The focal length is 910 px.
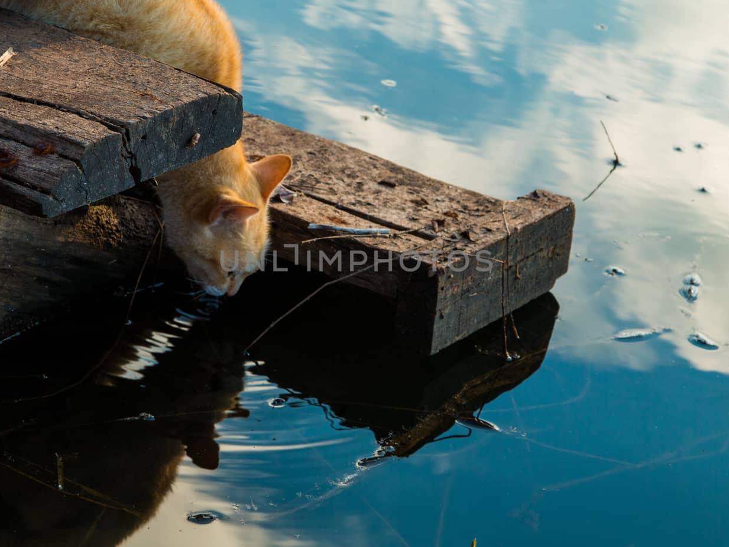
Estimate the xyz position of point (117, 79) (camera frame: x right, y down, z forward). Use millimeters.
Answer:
(-685, -537, 2519)

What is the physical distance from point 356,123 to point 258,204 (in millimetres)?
1809

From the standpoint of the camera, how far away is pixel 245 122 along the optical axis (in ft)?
14.2

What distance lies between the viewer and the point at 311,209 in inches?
143

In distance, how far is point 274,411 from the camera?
3.07 metres

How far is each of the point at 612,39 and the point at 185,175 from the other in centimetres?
463

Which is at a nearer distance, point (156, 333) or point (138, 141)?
point (138, 141)

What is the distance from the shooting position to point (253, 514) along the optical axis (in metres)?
2.57

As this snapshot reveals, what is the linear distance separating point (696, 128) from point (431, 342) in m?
3.31

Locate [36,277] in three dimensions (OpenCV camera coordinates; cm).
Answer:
(-116, 1, 323)

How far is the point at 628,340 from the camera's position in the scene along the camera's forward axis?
3.79 m

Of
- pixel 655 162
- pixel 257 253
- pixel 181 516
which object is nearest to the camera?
pixel 181 516

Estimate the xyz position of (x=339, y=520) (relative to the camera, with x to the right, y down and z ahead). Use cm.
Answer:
(-7, 70, 262)

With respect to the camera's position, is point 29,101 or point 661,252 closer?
point 29,101

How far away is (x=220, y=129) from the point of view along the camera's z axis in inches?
101

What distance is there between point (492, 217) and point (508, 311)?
1.28ft

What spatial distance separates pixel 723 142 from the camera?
5.68 meters

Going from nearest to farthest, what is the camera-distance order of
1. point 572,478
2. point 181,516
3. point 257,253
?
point 181,516 → point 572,478 → point 257,253

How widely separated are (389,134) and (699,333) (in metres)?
2.06

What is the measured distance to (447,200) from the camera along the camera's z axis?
12.6 feet

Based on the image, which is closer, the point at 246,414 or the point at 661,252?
the point at 246,414

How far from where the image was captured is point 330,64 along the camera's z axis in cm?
599

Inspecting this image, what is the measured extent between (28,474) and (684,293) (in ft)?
9.52
